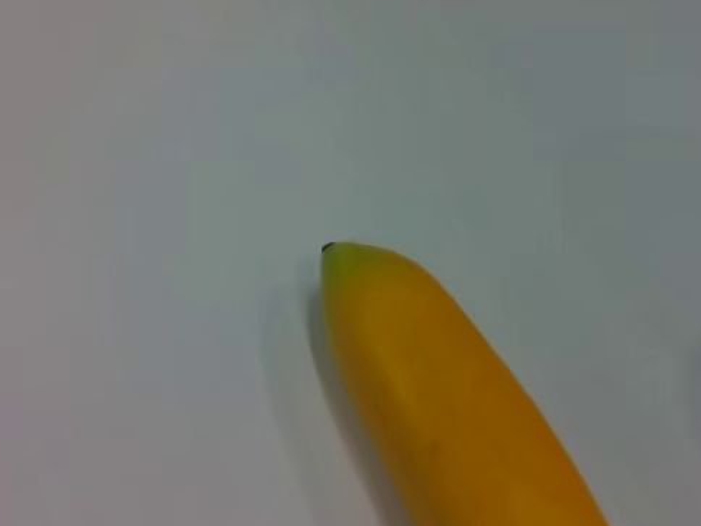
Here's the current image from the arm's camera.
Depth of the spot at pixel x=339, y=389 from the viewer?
Close to 0.248 metres.

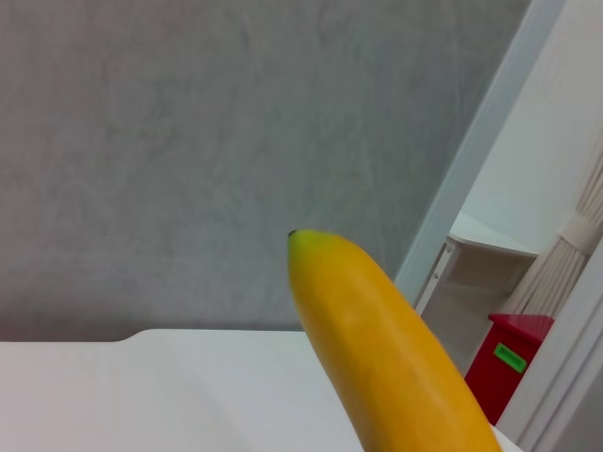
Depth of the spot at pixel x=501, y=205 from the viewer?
Close to 2.031 metres.

